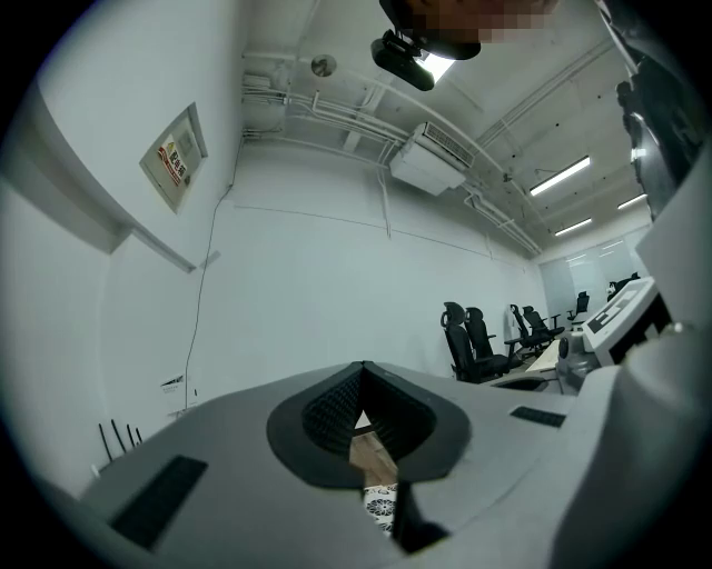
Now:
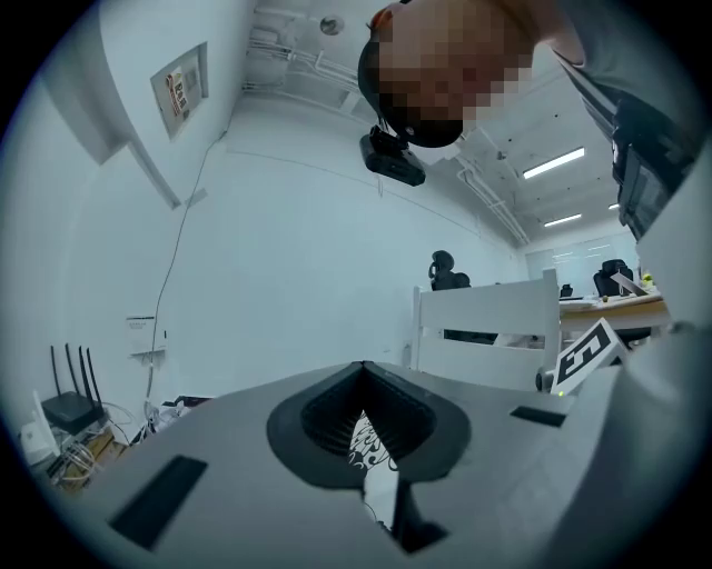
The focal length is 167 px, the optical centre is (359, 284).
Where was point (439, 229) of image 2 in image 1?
[450, 259]
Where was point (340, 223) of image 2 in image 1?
[352, 272]
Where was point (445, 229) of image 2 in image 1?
[455, 258]
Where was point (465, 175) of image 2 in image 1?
[472, 200]
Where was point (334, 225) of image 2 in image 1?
[345, 275]
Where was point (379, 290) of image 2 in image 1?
[393, 334]
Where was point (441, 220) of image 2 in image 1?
[450, 250]
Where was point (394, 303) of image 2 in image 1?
[408, 345]
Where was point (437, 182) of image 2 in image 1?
[445, 211]
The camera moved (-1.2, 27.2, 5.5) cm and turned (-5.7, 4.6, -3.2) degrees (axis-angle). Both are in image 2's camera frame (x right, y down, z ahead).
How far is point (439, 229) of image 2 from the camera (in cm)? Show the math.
Match in image 1: (450, 259)
Lens distortion: too large to triangulate
Depth ≈ 209.4 cm
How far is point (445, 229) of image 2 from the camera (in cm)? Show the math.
Match in image 1: (455, 258)
Lens distortion: too large to triangulate
Depth ≈ 215.6 cm
